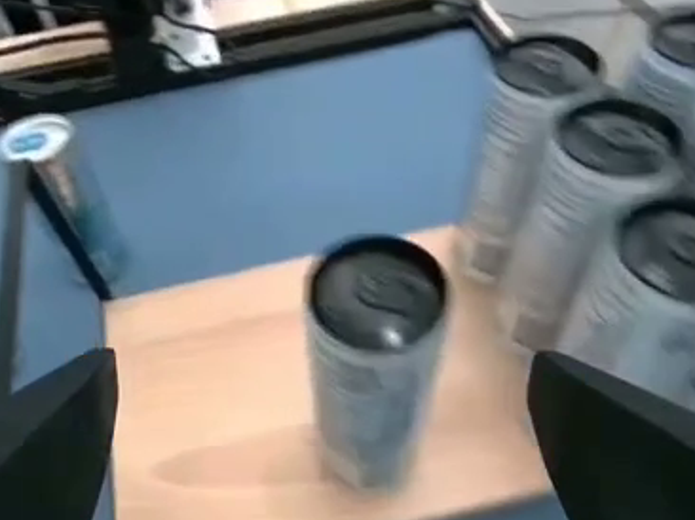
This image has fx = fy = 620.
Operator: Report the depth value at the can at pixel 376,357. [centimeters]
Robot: The estimated depth of the can at pixel 376,357 from the camera is 22.0 centimeters.
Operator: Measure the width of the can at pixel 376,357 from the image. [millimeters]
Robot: For the can at pixel 376,357, the width is 49 millimeters.
